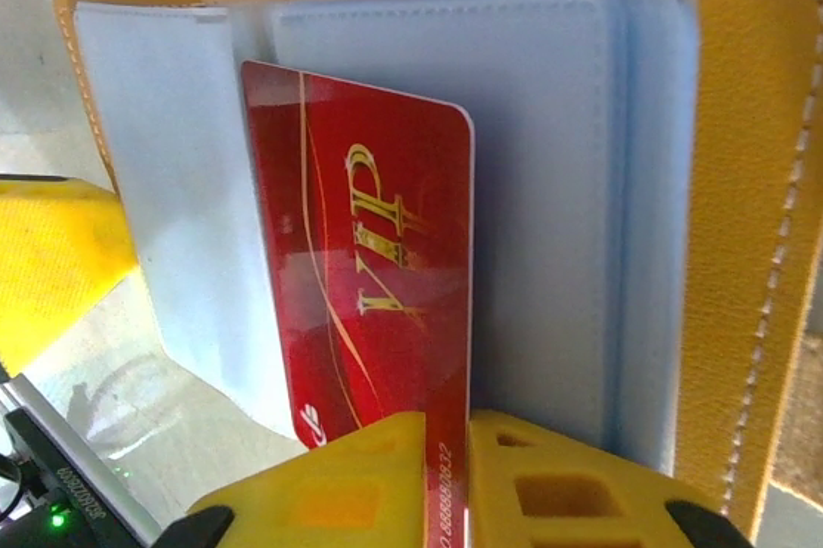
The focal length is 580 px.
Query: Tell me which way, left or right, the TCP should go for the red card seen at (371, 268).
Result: Left
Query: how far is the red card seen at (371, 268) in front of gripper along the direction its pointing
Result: 0.8 centimeters
